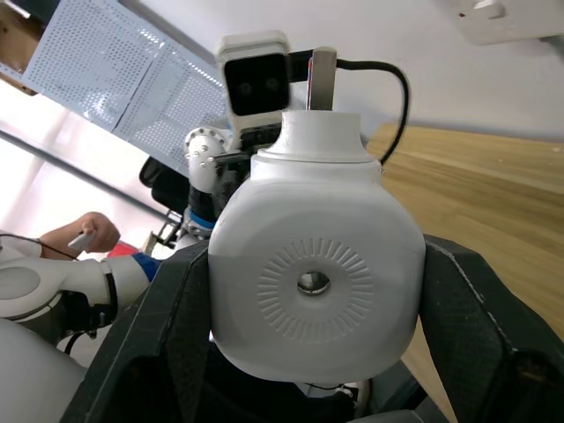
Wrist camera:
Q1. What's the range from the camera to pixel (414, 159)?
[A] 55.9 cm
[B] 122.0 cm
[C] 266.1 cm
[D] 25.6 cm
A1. [A]

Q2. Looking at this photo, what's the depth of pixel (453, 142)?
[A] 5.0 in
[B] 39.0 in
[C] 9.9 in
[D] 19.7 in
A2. [D]

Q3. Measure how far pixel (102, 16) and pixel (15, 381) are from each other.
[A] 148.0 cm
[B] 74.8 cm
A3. [A]

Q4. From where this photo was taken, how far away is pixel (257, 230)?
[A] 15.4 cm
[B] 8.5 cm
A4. [B]

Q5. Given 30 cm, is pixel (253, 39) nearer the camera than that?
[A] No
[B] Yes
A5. [B]

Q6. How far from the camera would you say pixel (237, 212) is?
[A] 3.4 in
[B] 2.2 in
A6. [A]

